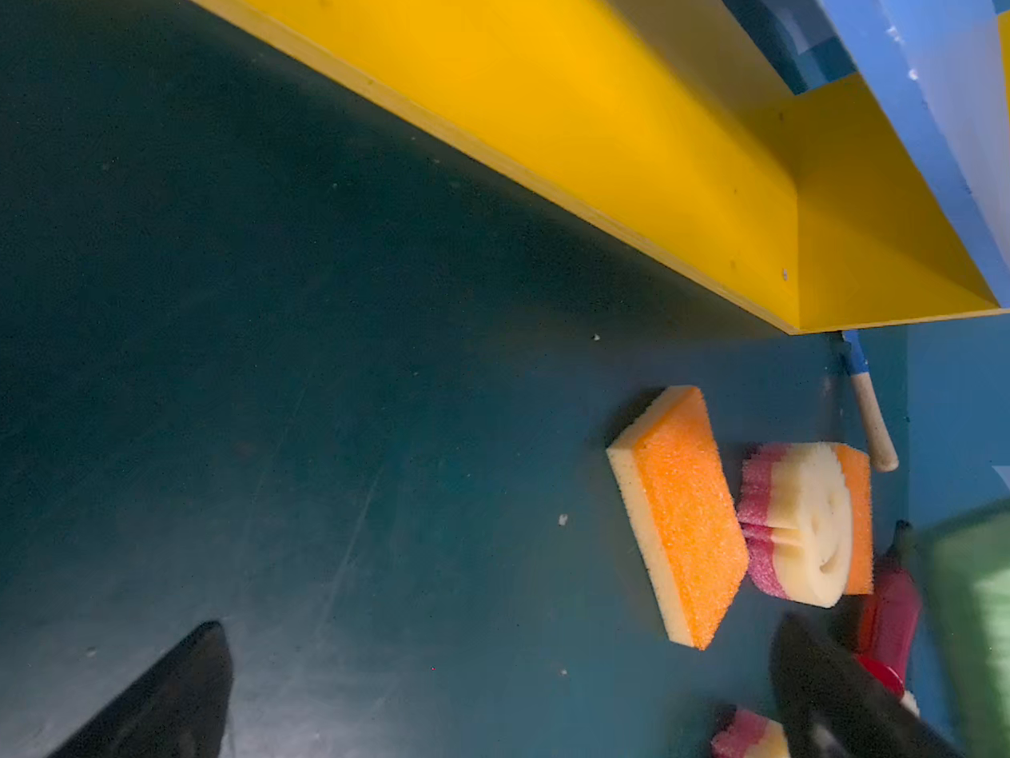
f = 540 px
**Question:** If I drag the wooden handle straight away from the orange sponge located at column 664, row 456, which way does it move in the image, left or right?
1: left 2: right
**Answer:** 2

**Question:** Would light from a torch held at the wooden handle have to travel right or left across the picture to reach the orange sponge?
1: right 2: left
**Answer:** 2

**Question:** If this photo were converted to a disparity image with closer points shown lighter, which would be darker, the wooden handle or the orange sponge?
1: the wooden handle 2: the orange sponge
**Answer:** 1

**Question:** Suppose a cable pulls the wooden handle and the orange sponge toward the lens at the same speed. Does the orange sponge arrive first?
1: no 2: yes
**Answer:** 2

